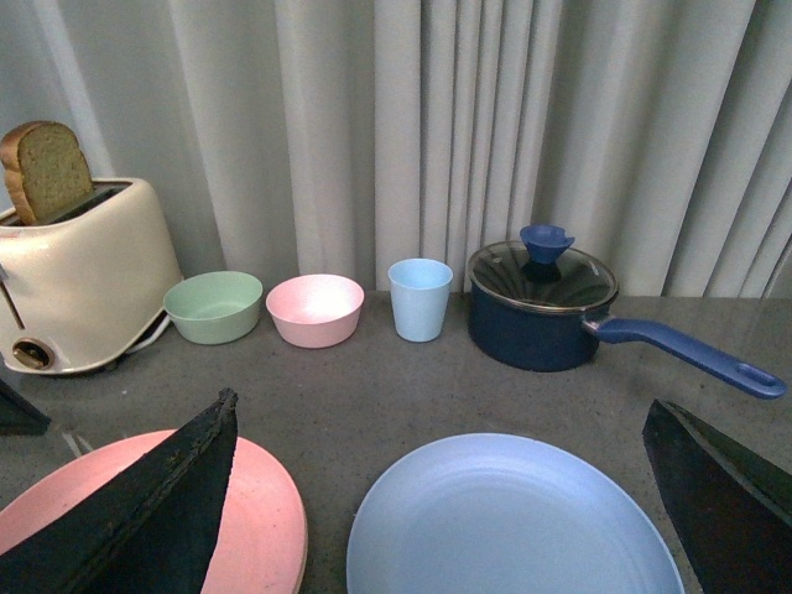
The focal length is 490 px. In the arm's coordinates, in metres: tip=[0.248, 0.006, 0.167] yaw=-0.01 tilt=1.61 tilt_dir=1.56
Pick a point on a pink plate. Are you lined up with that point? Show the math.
Pink plate: pixel (262, 541)
Spot straight below the gripper: below the image
Offset right in the image ≈ -0.113 m
Offset up in the image ≈ 0.157 m
Image right, in the arm's axes = (cos(yaw), sin(yaw)) = (cos(-0.01), sin(-0.01)) = (1.000, -0.010)
Image up, in the arm's axes = (-sin(yaw), cos(yaw)) = (0.010, 1.000)
Move = offset right × image right + offset up × image up = -0.113 × (1.000, -0.010) + 0.157 × (0.010, 1.000) = (-0.111, 0.158) m
New position = tip + move = (0.248, 0.006) + (-0.111, 0.158) = (0.137, 0.164) m
Length of the move = √((-0.111)² + 0.158²) = 0.193 m
Lined up (within 0.02 m)? 0.193 ≥ 0.02, so no
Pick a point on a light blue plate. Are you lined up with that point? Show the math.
Light blue plate: pixel (479, 512)
Spot straight below the gripper: below the image
Offset right in the image ≈ 0.051 m
Offset up in the image ≈ 0.191 m
Image right, in the arm's axes = (cos(yaw), sin(yaw)) = (cos(-0.01), sin(-0.01)) = (1.000, -0.010)
Image up, in the arm's axes = (-sin(yaw), cos(yaw)) = (0.010, 1.000)
Move = offset right × image right + offset up × image up = 0.051 × (1.000, -0.010) + 0.191 × (0.010, 1.000) = (0.053, 0.190) m
New position = tip + move = (0.248, 0.006) + (0.053, 0.190) = (0.301, 0.196) m
Length of the move = √(0.053² + 0.190²) = 0.197 m
Lined up (within 0.02 m)? 0.197 ≥ 0.02, so no
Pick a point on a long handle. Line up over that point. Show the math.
Long handle: pixel (727, 368)
Spot straight below the gripper: below the image
Offset right in the image ≈ 0.266 m
Offset up in the image ≈ 0.263 m
Image right, in the arm's axes = (cos(yaw), sin(yaw)) = (cos(-0.01), sin(-0.01)) = (1.000, -0.010)
Image up, in the arm's axes = (-sin(yaw), cos(yaw)) = (0.010, 1.000)
Move = offset right × image right + offset up × image up = 0.266 × (1.000, -0.010) + 0.263 × (0.010, 1.000) = (0.269, 0.260) m
New position = tip + move = (0.248, 0.006) + (0.269, 0.260) = (0.517, 0.266) m
Length of the move = √(0.269² + 0.260²) = 0.374 m
Lined up before moving (within 0.02 m)? 0.374 ≥ 0.02, so no
